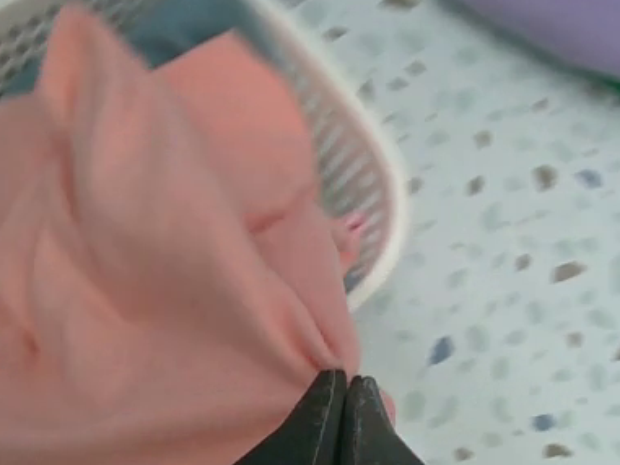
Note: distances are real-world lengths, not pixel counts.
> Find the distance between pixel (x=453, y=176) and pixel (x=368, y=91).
About 0.086 metres apart.
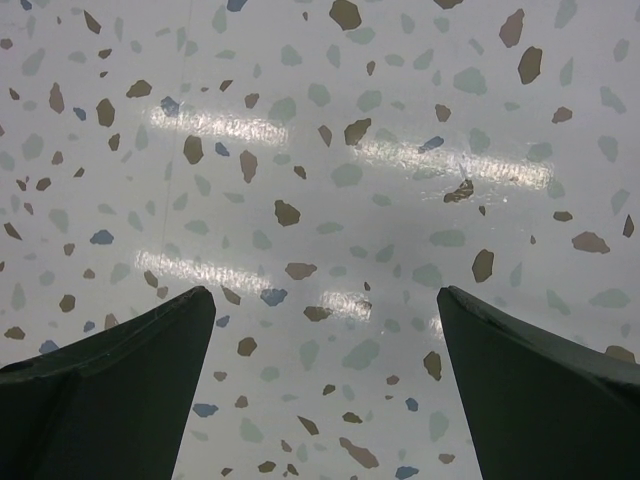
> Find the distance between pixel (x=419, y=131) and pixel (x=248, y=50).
About 0.121 metres apart.
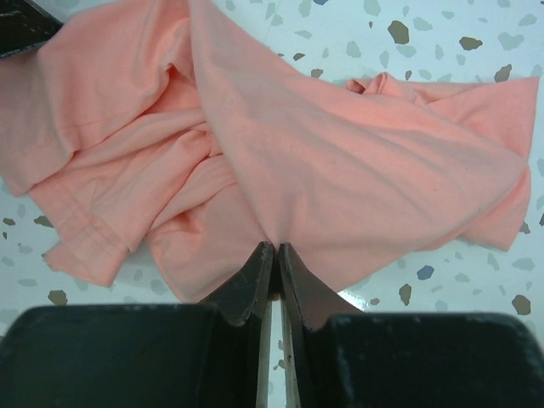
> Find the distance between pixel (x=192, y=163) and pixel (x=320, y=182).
About 0.101 metres apart.
